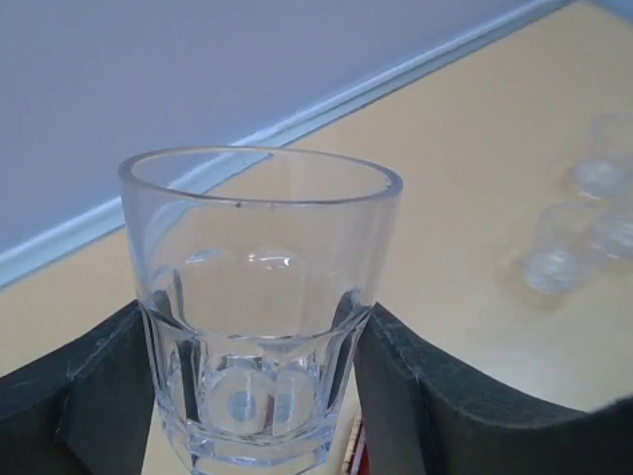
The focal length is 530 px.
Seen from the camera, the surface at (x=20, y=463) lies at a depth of 63mm.
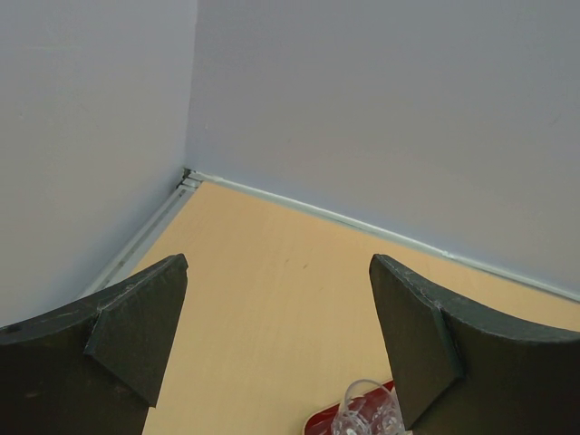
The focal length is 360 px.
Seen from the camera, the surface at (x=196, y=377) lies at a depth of 427mm.
